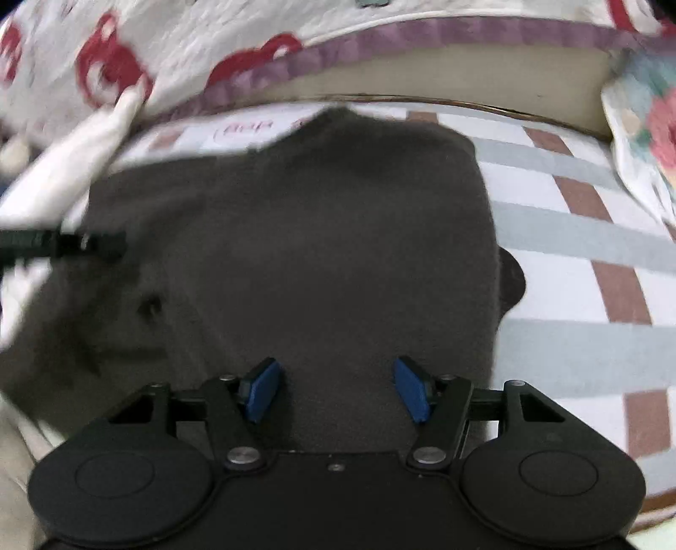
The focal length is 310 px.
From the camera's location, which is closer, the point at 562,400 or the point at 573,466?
the point at 573,466

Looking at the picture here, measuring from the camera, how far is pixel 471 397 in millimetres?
84

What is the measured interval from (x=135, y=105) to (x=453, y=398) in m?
0.672

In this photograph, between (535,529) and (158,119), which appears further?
(158,119)

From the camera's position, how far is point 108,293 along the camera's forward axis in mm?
205

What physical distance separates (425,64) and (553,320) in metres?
0.433

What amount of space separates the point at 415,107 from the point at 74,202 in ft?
1.773

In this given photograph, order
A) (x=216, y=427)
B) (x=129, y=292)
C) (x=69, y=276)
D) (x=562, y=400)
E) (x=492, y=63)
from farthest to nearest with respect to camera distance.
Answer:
(x=492, y=63) > (x=69, y=276) > (x=129, y=292) > (x=562, y=400) > (x=216, y=427)

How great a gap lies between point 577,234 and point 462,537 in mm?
293

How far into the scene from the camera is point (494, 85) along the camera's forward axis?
0.385m

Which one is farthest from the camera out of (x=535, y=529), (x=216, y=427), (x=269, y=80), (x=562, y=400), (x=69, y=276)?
(x=269, y=80)

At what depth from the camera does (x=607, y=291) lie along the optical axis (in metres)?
0.188

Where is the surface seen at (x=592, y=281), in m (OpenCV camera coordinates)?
(0.209, -0.011, 0.195)

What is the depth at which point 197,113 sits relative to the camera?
0.499 m

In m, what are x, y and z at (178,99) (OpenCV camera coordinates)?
(-0.317, -0.390, 0.481)

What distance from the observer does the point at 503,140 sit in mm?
318

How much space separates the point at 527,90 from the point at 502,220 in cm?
35.5

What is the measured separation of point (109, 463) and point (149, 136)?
0.589m

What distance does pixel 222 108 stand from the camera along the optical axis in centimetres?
49.3

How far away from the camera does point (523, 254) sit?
0.215 metres

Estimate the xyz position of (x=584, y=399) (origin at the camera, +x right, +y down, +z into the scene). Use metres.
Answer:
(0.158, 0.067, 0.147)

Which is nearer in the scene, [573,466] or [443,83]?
[573,466]

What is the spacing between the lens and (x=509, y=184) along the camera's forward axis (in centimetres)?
26.7
